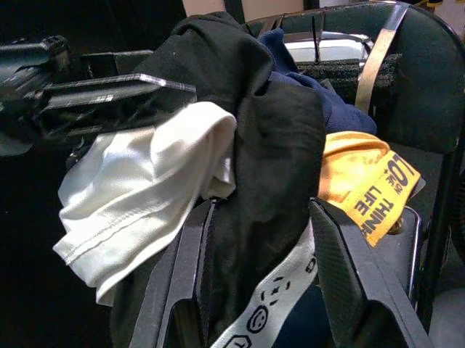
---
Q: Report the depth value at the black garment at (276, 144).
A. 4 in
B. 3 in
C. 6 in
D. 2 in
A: C
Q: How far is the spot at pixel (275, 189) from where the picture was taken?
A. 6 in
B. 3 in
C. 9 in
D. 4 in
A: A
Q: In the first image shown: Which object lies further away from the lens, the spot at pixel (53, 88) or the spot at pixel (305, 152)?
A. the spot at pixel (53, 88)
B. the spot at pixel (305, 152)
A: B
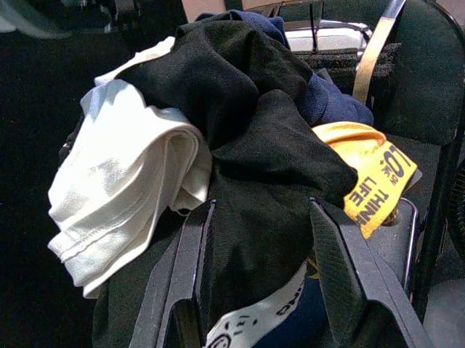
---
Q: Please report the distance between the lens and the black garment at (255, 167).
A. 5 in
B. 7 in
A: A
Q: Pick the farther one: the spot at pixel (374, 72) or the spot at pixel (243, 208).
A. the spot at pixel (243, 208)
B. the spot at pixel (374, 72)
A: B
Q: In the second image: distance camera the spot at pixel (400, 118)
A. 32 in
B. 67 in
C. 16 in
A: C
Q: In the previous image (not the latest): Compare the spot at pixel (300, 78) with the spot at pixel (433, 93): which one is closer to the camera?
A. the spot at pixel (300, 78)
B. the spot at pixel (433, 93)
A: A
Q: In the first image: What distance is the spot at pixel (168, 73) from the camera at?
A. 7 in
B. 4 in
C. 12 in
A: A
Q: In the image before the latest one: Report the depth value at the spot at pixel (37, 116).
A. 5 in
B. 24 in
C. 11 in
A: A
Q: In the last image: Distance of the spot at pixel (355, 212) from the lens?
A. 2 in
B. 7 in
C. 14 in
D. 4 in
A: B
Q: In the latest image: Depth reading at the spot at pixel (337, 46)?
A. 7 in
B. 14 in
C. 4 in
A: B
